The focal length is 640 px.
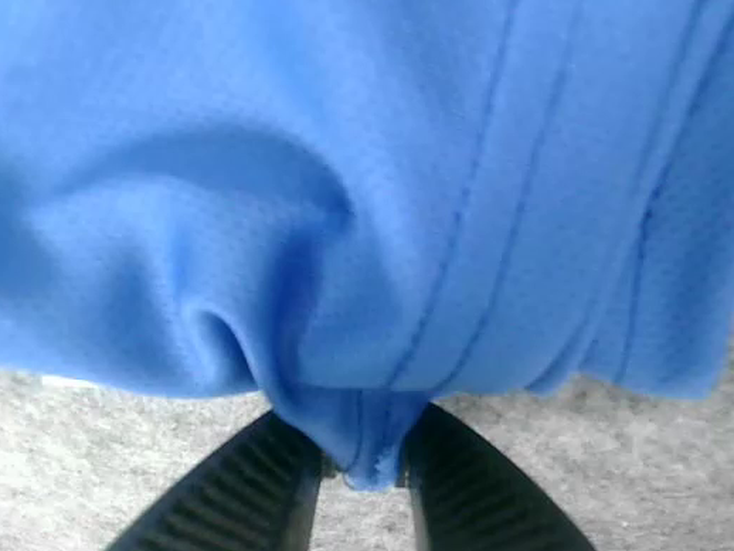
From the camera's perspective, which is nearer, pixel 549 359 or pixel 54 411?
pixel 549 359

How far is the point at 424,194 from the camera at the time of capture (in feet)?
0.276

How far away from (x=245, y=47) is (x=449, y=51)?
1.01 inches

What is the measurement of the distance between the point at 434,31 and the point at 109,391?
0.323 feet

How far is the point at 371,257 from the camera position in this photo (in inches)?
3.54

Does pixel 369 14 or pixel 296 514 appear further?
pixel 296 514

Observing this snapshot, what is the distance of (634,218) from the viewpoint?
8.1 cm

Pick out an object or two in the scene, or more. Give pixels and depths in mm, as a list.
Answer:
- blue shirt (367,233): 88 mm

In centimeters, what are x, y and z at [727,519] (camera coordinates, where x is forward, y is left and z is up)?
(12.3, -7.2, -4.9)

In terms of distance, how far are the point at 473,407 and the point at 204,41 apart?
7.3 cm

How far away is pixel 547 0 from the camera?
7.0 centimetres

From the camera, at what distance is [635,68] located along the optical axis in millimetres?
72

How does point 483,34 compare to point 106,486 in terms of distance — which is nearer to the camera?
point 483,34

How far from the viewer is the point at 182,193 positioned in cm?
9.1

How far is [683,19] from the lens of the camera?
68 millimetres

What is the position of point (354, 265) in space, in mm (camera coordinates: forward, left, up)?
(91, 2, 1)

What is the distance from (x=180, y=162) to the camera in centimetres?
9.1
